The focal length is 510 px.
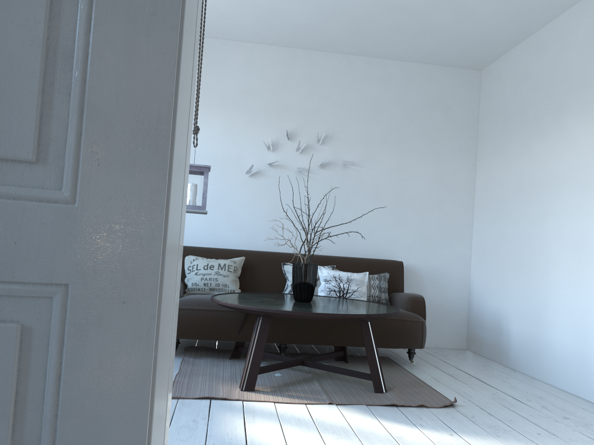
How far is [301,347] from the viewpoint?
15.0 feet

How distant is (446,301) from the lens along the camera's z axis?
5080 millimetres

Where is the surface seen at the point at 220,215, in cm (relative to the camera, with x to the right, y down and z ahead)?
(-71, -16, 481)

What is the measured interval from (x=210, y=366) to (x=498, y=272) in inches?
106

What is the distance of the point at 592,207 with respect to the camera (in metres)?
3.46

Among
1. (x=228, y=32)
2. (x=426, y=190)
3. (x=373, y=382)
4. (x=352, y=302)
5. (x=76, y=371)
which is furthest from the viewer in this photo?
(x=426, y=190)

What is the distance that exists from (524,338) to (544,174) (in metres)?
1.31

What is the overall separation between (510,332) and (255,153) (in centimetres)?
276

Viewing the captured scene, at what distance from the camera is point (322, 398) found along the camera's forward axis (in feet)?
9.78

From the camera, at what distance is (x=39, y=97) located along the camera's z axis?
724 mm

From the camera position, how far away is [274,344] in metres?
4.65

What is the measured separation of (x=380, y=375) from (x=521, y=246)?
1.87 m

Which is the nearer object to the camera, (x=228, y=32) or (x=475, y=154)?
(x=228, y=32)

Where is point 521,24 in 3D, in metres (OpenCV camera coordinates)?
(1.82, -1.69, 4.17)

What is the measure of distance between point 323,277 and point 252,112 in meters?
1.74

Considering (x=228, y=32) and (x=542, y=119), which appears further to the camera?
(x=228, y=32)

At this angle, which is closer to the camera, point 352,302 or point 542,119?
point 352,302

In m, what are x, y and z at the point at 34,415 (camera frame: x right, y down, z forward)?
(-0.37, 0.26, 0.72)

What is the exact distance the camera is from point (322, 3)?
4.05 metres

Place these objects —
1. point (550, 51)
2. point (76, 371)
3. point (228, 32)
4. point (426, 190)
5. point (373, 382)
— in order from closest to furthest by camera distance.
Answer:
1. point (76, 371)
2. point (373, 382)
3. point (550, 51)
4. point (228, 32)
5. point (426, 190)

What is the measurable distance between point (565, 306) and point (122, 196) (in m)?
3.68

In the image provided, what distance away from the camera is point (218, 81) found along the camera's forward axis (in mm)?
4847

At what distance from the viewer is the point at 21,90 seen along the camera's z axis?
716 millimetres
